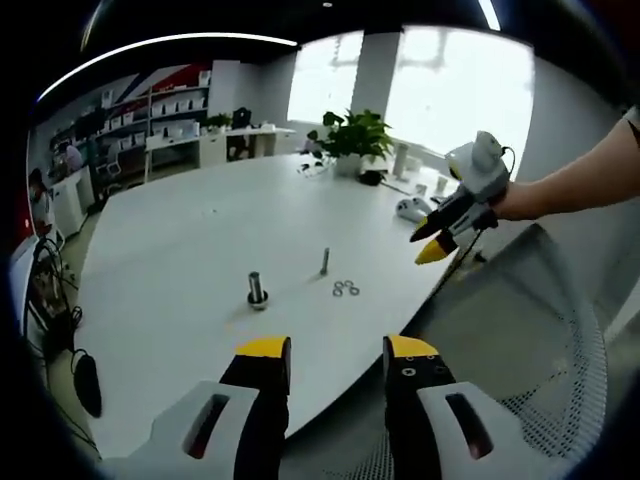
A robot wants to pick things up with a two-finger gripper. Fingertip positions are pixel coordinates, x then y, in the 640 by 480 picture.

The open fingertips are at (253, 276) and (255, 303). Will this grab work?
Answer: Yes

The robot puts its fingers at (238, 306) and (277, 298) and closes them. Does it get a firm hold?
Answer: No

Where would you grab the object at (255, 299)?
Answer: [[237, 288], [274, 285]]

